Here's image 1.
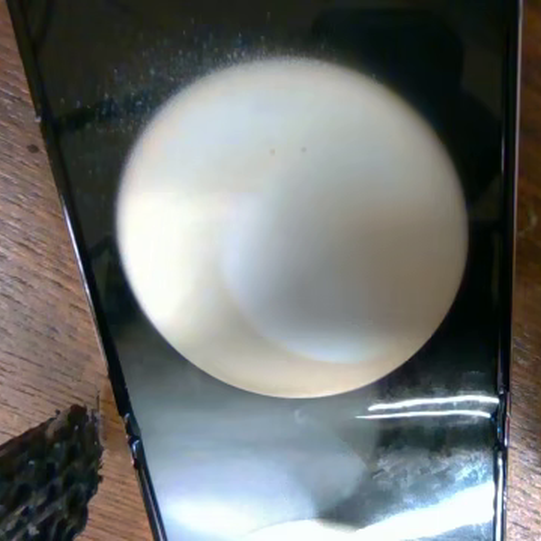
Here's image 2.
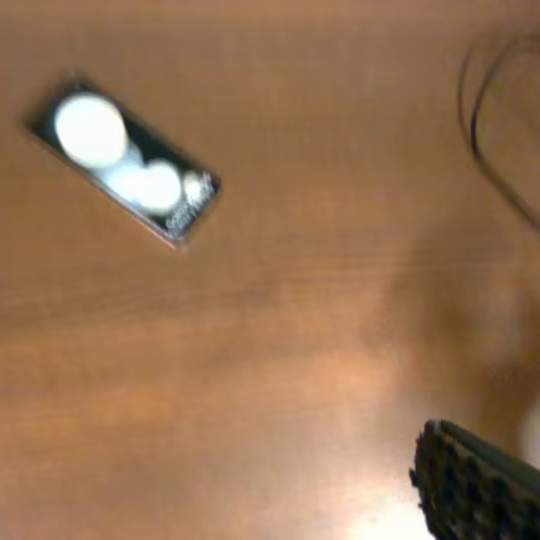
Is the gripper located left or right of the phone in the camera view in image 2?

right

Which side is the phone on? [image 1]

right

